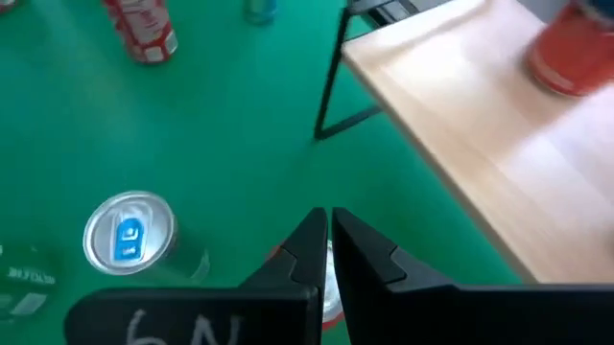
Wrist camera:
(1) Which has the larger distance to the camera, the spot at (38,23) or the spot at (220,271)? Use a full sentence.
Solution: Checking the spot at (38,23) against the spot at (220,271), the farther from the camera turns out to be the spot at (38,23).
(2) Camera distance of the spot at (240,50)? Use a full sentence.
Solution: In this image, the depth of the spot at (240,50) is roughly 435mm.
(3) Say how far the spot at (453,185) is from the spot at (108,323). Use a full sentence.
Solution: The estimated distance from the spot at (108,323) to the spot at (453,185) is 218mm.
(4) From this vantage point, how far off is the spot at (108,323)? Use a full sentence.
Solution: The spot at (108,323) has a depth from the camera of 34mm.
